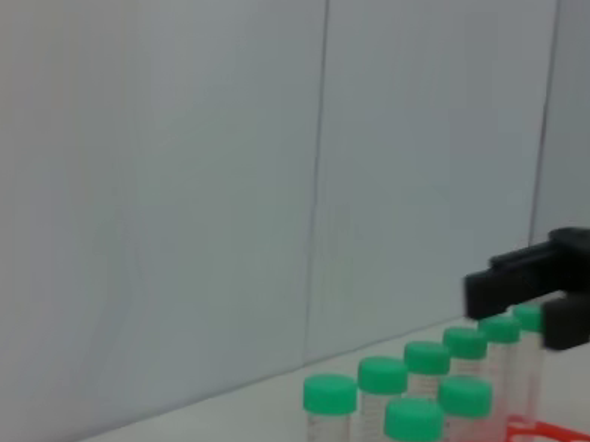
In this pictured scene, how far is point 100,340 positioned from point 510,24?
53.6cm

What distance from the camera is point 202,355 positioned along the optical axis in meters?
0.66

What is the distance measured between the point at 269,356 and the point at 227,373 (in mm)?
48

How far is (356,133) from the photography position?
75.4 centimetres

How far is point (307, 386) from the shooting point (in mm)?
339

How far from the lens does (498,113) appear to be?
925 mm

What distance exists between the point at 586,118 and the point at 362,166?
0.32 meters

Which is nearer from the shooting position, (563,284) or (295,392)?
(563,284)

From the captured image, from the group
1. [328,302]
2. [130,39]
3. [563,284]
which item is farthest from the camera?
[328,302]

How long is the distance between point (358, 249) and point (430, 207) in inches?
4.34

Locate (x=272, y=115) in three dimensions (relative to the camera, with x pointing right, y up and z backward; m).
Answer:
(-0.017, 0.076, -0.672)

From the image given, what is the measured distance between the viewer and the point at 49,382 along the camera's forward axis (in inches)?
21.81

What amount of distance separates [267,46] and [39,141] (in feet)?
0.65

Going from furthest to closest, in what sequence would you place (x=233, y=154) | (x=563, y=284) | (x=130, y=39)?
(x=233, y=154) → (x=130, y=39) → (x=563, y=284)

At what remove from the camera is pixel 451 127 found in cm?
86.3

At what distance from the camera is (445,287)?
0.91 metres

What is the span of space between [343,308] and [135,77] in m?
0.30

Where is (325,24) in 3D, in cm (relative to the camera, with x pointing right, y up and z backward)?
(2.2, 14.6, -70.2)

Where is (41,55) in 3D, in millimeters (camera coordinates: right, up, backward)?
(-142, 93, -517)

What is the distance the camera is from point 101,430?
59.1 cm

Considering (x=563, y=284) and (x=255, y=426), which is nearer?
(x=563, y=284)

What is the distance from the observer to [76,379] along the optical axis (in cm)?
57.0
